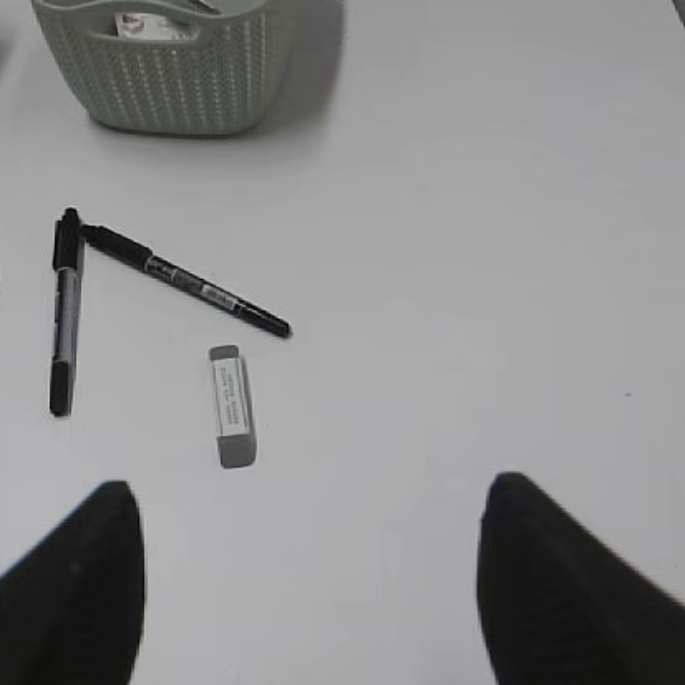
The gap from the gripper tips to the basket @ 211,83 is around 41.3 cm.
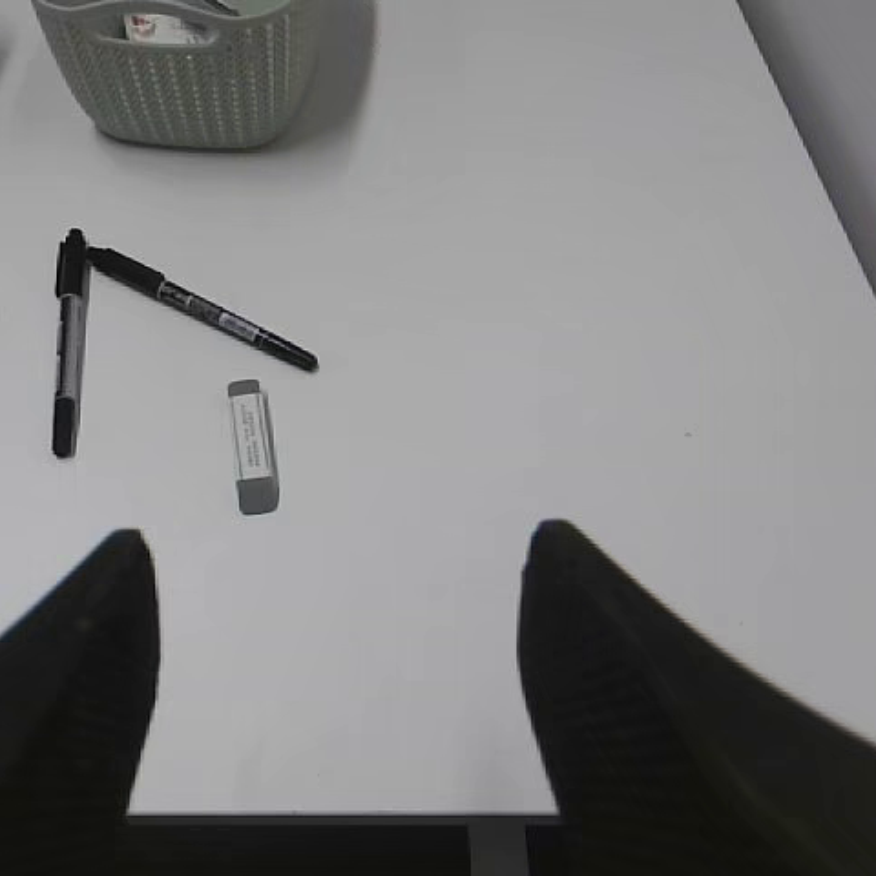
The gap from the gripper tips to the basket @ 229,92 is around 41.3 cm.
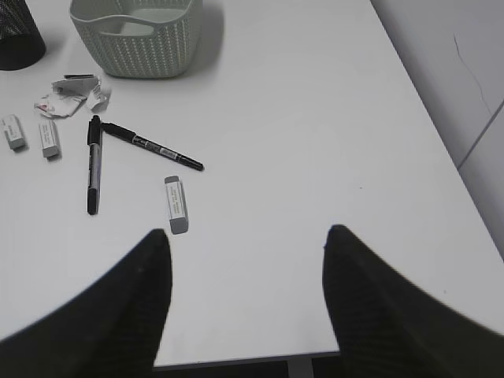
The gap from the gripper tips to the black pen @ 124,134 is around 37.3 cm.
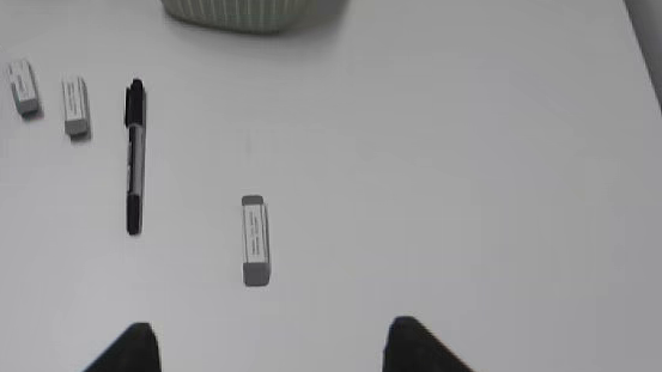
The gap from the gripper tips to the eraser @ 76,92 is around 38.9 cm.
